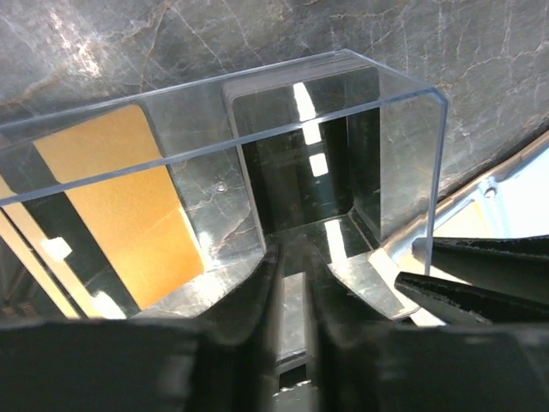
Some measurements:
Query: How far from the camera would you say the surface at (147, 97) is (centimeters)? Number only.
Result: 14.2
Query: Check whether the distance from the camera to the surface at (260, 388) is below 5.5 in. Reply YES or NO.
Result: YES.
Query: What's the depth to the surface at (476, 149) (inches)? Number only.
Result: 7.6
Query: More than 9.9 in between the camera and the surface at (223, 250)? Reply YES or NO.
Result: NO.
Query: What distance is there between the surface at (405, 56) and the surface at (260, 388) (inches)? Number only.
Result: 5.6
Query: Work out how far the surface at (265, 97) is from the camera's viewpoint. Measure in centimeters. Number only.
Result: 14.2
